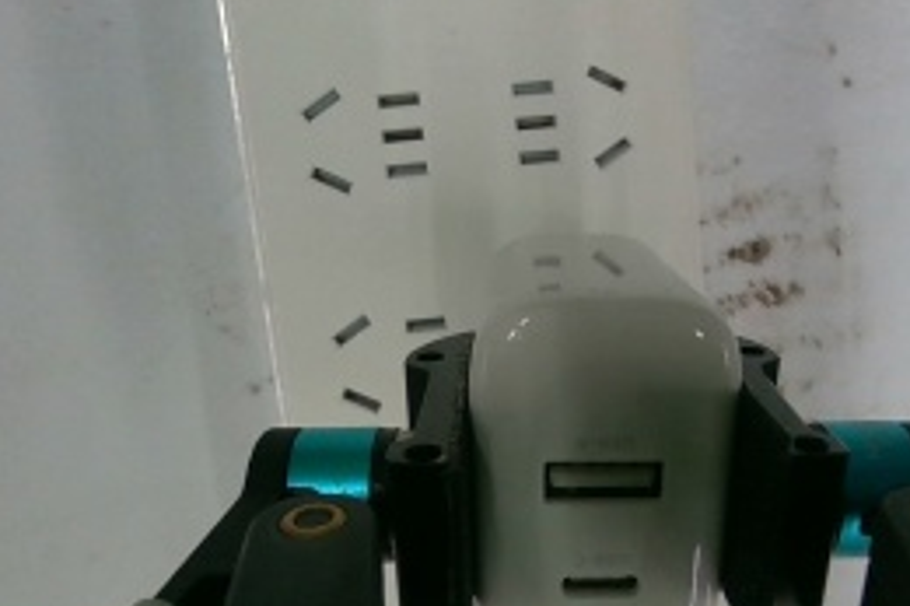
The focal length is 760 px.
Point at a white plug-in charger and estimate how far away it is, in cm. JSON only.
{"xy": [607, 373], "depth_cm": 8.8}
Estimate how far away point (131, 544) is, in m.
0.178
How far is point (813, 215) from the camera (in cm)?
17.9
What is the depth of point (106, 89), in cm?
16.3
